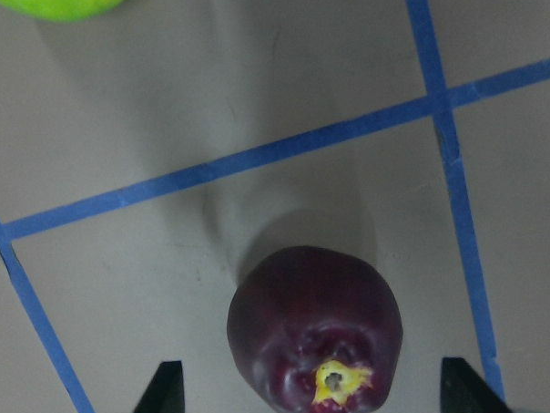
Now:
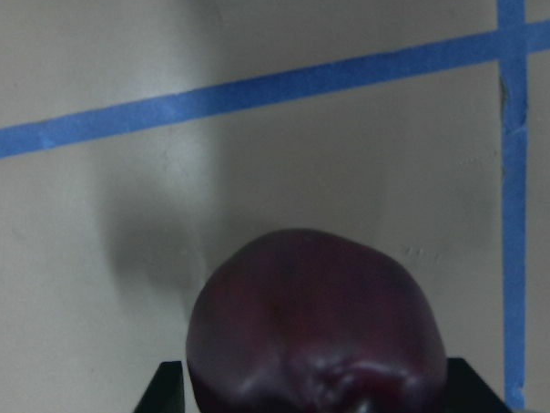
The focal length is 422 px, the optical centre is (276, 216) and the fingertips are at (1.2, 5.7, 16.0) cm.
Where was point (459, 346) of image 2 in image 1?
[438, 326]
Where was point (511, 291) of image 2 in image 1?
[472, 280]
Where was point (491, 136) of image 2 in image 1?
[435, 167]
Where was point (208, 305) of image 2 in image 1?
[238, 303]
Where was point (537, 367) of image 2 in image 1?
[506, 339]
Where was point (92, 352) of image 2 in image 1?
[161, 347]
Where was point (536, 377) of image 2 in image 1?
[506, 348]
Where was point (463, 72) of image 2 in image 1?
[407, 126]
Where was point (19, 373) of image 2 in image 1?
[109, 365]
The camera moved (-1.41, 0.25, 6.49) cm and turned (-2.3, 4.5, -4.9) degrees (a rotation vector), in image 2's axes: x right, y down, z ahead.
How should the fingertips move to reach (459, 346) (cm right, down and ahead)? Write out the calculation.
Same point in image 1: (438, 326)
Lens distortion: small
Without the rotation = (438, 326) rotated by (2.3, -4.5, 4.9) degrees = (391, 317)
Disparity in x = 391 - 459 = -68 px
Pixels from centre = 391 - 276 = 115 px
Depth = (focal length * move right - pixels from centre * move ahead) / disparity = (422 * (-1.41) - 115 * 6.49) / (-68) = (-595.02 - 746.35) / (-68) = -1341.37 / (-68) = 19.7 cm
Right of the camera = (x - centre x) * depth / focal length = (459 - 276) * 19.7 / 422 = 8.5 cm
Down from the camera = (y - centre y) * depth / focal length = (346 - 216) * 19.7 / 422 = 6.1 cm
Offset = (right, down, depth) - fingertips = (8.5, 6.1, 19.7) - (1.2, 5.7, 16.0) = (7.3, 0.4, 3.7) cm
Would the fingertips close on that exact spot? no
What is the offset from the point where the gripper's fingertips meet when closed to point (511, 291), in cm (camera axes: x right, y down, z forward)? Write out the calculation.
Same point in image 1: (472, 280)
Lens distortion: small
Without the rotation = (472, 280) rotated by (2.3, -4.5, 4.9) degrees = (427, 276)
Disparity in x = 427 - 511 = -84 px
Pixels from centre = 427 - 276 = 151 px
Depth = (focal length * move right - pixels from centre * move ahead) / disparity = (422 * (-1.41) - 151 * 6.49) / (-84) = (-595.02 - 979.99) / (-84) = -1575.01 / (-84) = 18.8 cm
Right of the camera = (x - centre x) * depth / focal length = (511 - 276) * 18.8 / 422 = 10.5 cm
Down from the camera = (y - centre y) * depth / focal length = (291 - 216) * 18.8 / 422 = 3.3 cm
Offset = (right, down, depth) - fingertips = (10.5, 3.3, 18.8) - (1.2, 5.7, 16.0) = (9.3, -2.4, 2.8) cm
Would the fingertips close on that exact spot? no
